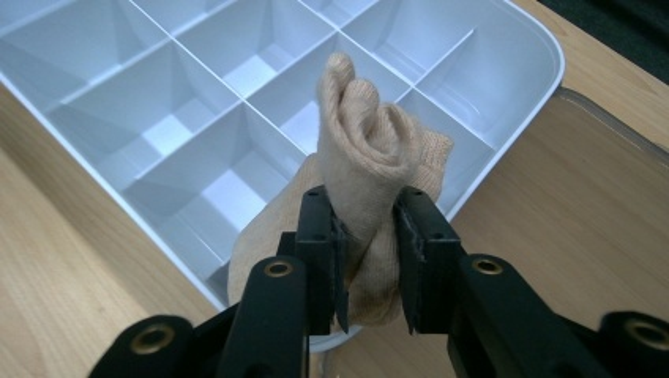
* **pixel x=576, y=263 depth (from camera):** 23.3 cm
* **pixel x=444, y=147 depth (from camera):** 10.7 cm
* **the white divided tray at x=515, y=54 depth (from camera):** 22.8 cm
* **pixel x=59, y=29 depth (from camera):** 21.1 cm
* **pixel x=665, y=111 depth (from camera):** 29.3 cm
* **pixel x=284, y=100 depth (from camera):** 23.0 cm
